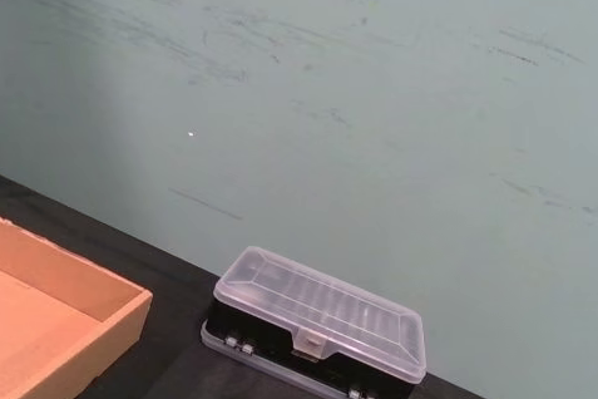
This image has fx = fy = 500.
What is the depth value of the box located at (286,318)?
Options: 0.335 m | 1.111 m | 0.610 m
0.335 m
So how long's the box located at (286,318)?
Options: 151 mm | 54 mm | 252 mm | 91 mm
151 mm
